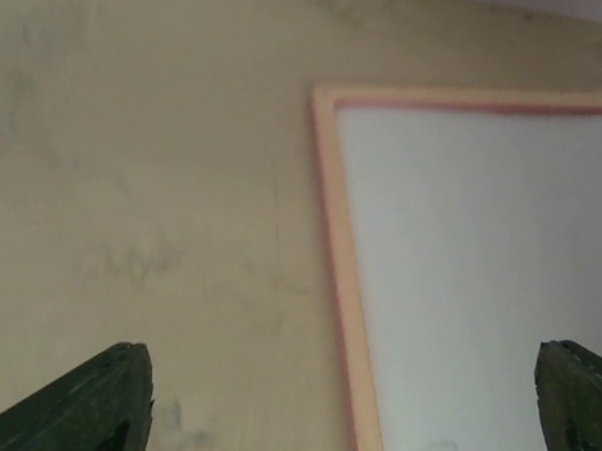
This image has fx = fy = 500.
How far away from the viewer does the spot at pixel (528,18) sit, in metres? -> roughly 0.476 metres
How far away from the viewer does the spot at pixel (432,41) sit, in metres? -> roughly 0.442 metres
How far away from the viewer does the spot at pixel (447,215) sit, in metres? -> roughly 0.376 metres
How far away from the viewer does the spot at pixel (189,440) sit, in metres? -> roughly 0.297 metres
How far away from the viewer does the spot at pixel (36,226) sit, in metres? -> roughly 0.330 metres
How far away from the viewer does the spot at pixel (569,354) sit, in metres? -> roughly 0.081 metres
